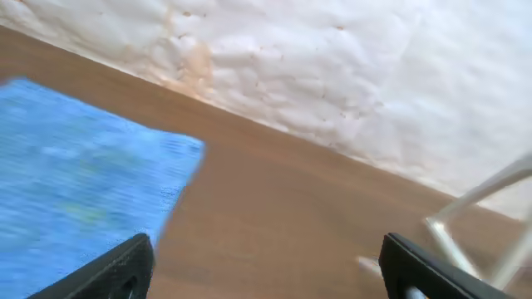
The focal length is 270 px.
fingers to the cloth located at (75, 191) how far
No need to be exact.
274 mm

